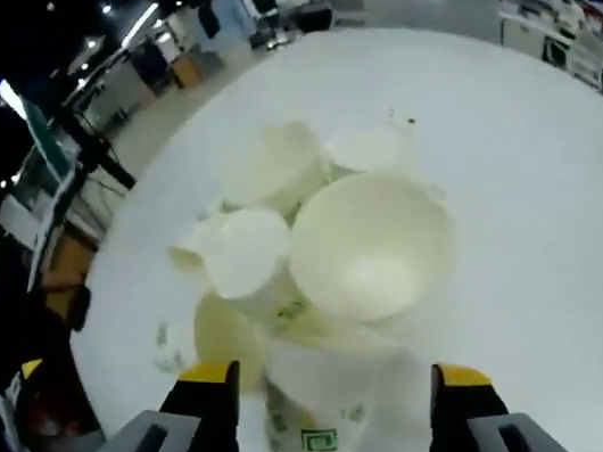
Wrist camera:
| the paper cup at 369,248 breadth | 70 millimetres |
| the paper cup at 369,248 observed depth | 102 millimetres |
